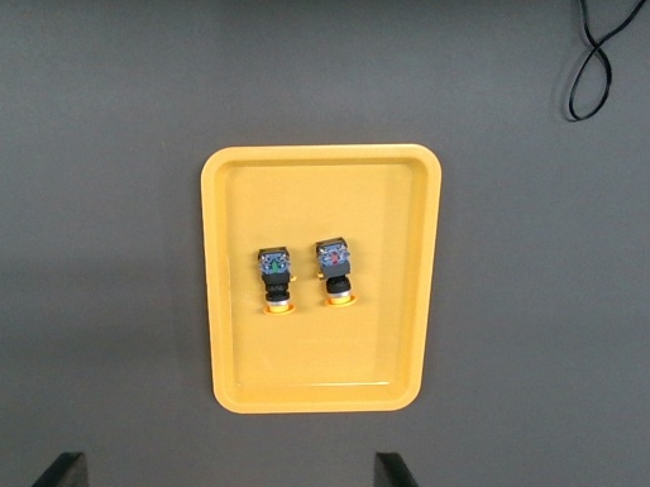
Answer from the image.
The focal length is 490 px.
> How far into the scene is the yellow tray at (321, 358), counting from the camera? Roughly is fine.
0.64 metres
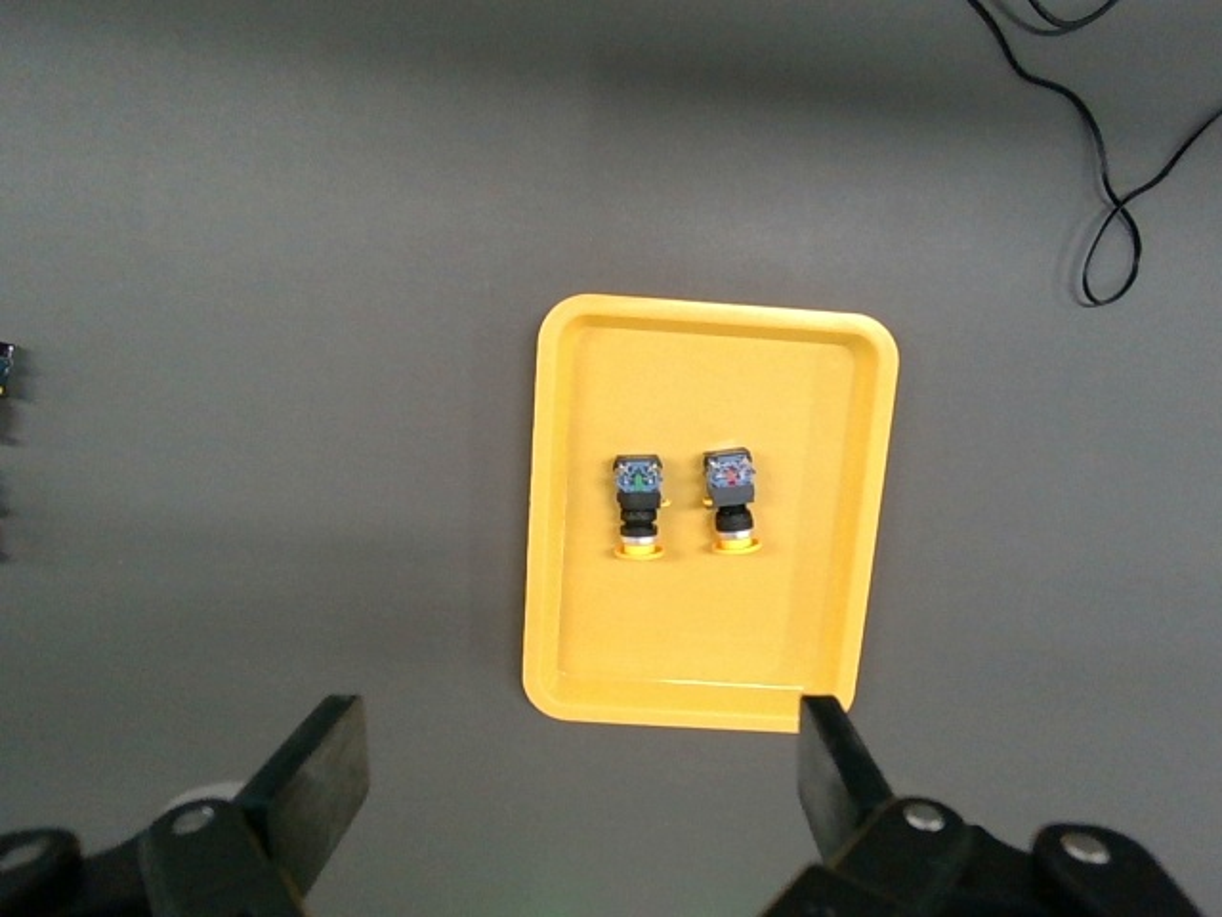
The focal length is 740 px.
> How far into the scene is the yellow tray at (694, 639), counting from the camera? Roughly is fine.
0.61 metres
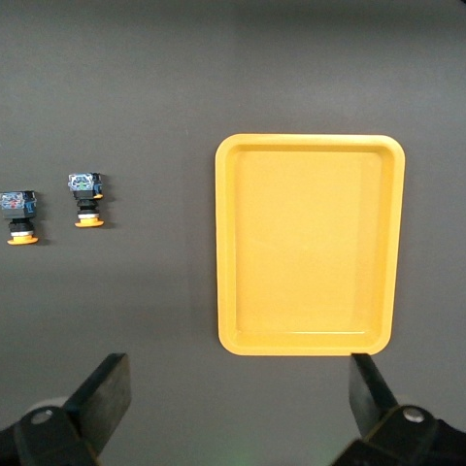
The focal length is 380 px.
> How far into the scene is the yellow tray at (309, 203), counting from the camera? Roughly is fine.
0.56 metres
